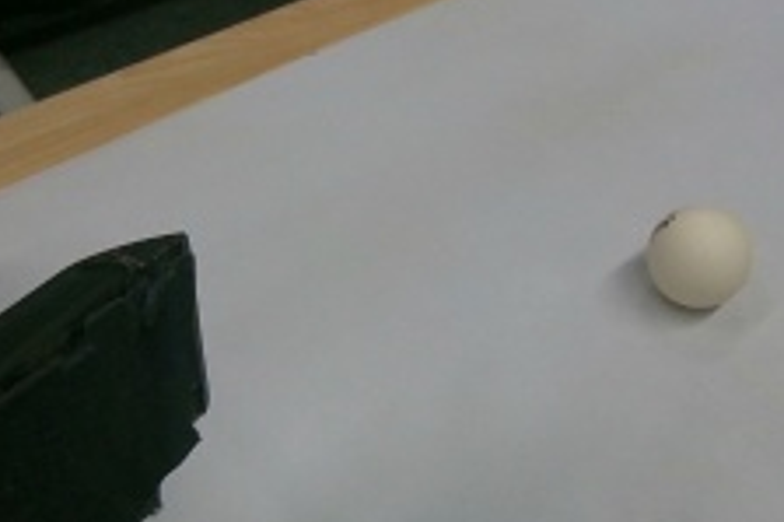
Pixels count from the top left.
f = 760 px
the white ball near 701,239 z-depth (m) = 0.281
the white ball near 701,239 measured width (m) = 0.037
